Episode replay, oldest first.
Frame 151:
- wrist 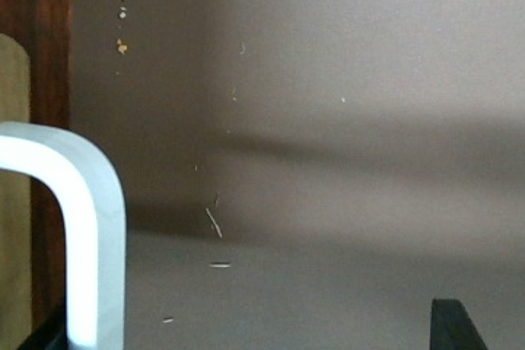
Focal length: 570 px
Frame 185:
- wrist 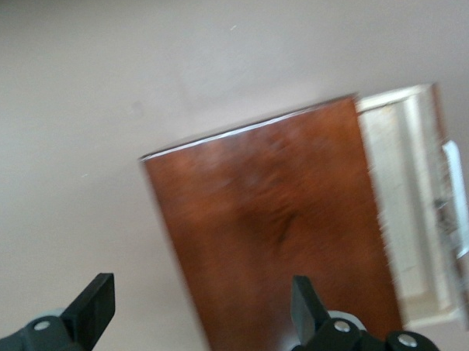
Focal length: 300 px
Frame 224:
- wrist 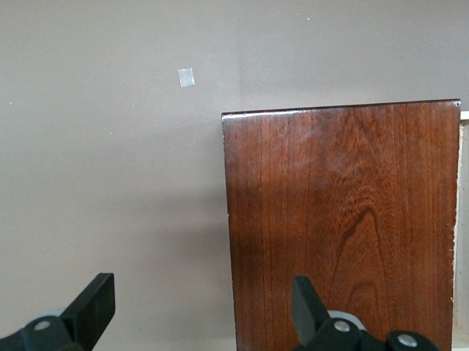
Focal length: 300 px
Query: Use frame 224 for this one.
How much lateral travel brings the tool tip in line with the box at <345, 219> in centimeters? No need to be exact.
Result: right 15 centimeters
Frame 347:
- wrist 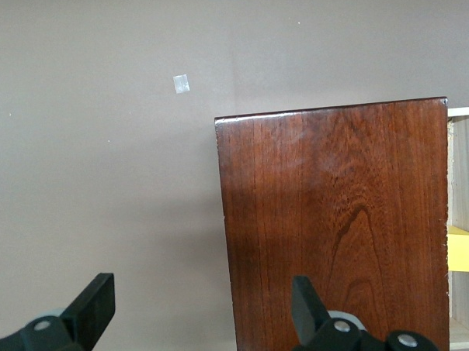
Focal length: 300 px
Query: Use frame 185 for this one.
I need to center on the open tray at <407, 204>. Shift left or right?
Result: right
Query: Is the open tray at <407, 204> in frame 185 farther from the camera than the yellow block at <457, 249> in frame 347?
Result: yes
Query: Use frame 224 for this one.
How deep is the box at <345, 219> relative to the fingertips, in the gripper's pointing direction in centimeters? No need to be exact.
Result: ~17 centimeters
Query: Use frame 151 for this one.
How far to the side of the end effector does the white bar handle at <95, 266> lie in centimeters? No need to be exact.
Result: left 3 centimeters
